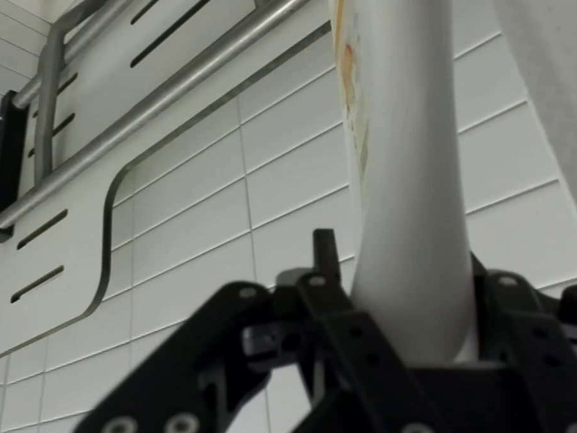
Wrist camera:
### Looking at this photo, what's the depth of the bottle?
Around 14.0 cm

